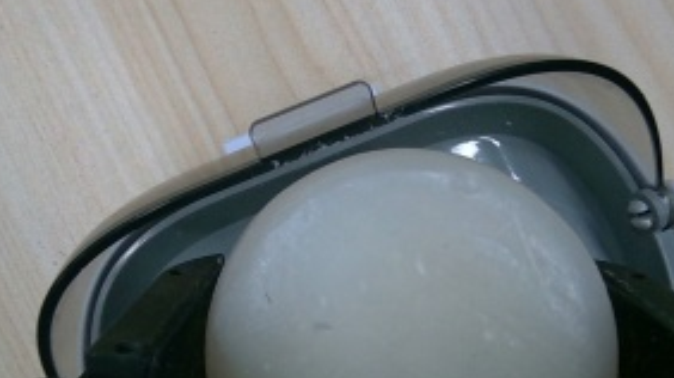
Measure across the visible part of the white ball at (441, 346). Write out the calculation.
True size ≈ 6.3 cm
Edge pixels: (206, 346), (615, 346)
Apparent size = 615 − 206 = 409 px
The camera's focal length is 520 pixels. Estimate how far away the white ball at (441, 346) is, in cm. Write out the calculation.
Distance = focal length × true size / apparent size = 520 × 6.3 / 409 = 8.0 cm
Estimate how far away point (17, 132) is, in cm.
14.5
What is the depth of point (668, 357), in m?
0.073
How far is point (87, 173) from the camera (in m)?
0.146
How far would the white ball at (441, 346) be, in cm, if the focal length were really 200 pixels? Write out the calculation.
Distance = focal length × true size / apparent size = 200 × 6.3 / 409 = 3.1 cm
